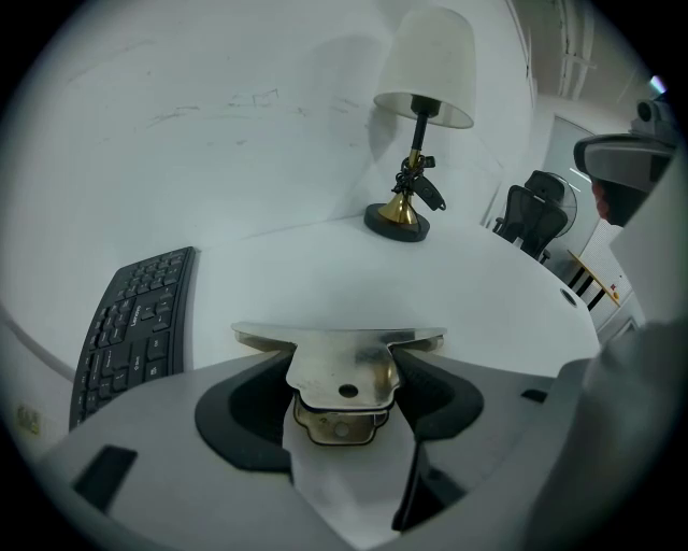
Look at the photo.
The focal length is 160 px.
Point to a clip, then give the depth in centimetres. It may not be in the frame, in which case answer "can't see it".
(339, 363), 7.9 centimetres
